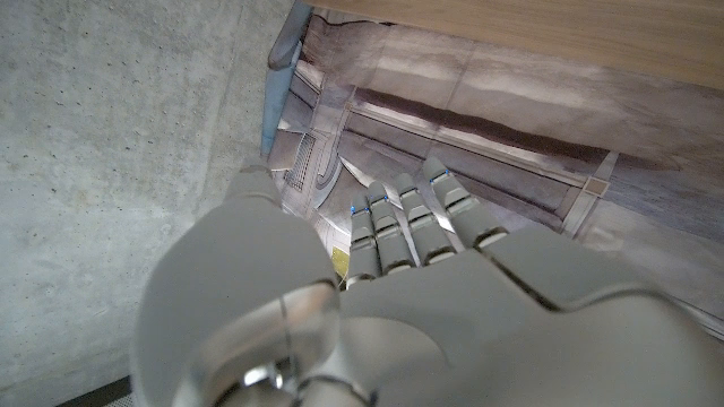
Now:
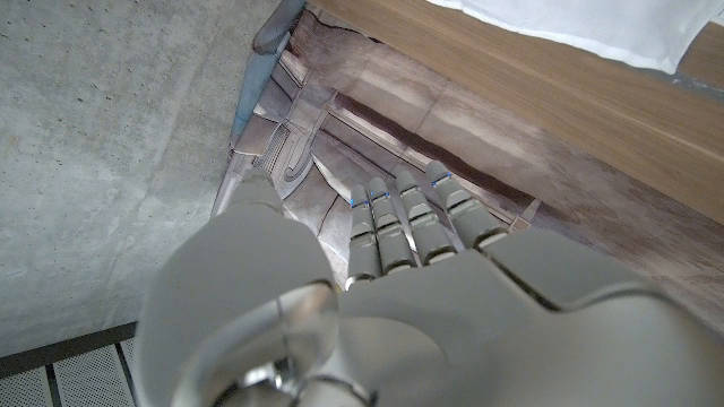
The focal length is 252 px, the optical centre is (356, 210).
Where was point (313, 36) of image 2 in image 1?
[324, 39]
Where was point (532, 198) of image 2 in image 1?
[606, 151]
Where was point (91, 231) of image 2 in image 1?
[153, 266]
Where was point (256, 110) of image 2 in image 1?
[280, 125]
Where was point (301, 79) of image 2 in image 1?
[318, 85]
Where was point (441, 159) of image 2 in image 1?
[481, 131]
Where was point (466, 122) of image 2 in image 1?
[505, 83]
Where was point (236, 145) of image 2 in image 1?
[267, 163]
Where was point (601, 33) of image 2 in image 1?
out of view
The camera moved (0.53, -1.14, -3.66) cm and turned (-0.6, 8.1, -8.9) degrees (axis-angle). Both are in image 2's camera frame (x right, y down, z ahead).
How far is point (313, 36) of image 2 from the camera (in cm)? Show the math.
Same point in image 1: (324, 39)
Lens distortion: small, but non-square pixels can throw off triangulation
Depth ≈ 88.1 cm
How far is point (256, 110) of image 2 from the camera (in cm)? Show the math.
Same point in image 1: (280, 125)
Lens distortion: small, but non-square pixels can throw off triangulation
Depth ≈ 93.8 cm
